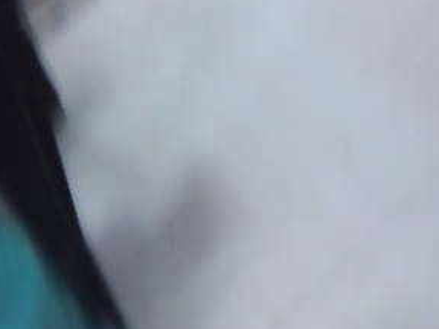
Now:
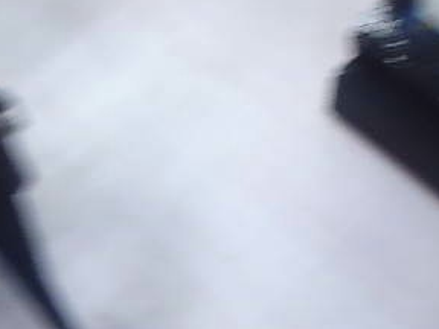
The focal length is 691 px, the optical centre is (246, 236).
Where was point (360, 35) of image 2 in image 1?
out of view
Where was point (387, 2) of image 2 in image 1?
out of view
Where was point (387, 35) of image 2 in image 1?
out of view
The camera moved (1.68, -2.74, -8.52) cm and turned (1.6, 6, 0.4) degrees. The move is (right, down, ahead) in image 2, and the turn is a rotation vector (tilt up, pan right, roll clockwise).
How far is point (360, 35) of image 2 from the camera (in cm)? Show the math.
Match in image 1: out of view, so can't triangulate
Depth ≈ 30.5 cm
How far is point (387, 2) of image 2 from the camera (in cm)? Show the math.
Match in image 1: out of view, so can't triangulate
Depth ≈ 30.8 cm
